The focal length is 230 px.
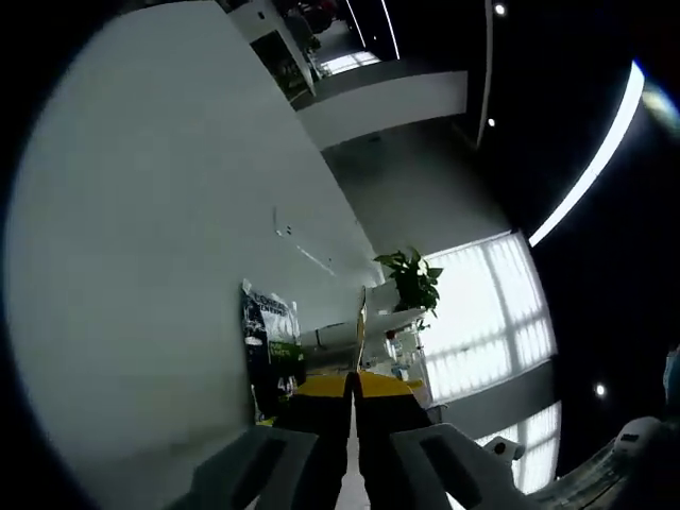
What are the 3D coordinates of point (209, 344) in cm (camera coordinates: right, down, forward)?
(-12.7, 6.8, 16.5)

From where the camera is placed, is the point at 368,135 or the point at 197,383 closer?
the point at 197,383

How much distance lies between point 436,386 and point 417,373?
0.935 feet

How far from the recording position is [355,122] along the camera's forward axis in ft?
7.358

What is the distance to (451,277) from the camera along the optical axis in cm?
243.1

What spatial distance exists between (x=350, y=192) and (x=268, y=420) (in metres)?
3.078

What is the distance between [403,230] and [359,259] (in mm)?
1754

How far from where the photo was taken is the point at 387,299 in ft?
3.610

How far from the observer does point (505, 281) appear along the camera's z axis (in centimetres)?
221.7

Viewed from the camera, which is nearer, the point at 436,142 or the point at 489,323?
the point at 489,323

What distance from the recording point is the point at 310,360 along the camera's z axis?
28.9 cm

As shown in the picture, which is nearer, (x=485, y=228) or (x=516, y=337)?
(x=516, y=337)

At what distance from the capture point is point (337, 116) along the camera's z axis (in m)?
2.123

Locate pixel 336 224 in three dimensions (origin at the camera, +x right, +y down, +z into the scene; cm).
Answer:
(-5.2, -16.3, 80.4)

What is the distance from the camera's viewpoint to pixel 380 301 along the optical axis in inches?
43.69

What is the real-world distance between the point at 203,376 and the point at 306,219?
0.425 meters

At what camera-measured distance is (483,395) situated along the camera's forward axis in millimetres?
1930

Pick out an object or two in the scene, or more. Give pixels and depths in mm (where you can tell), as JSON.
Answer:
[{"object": "green-and-black pouch", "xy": [268, 338], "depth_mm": 246}, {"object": "white table", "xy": [138, 266]}, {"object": "potted plant", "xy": [409, 278], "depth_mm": 1077}, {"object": "thin gold packet", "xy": [361, 338]}]
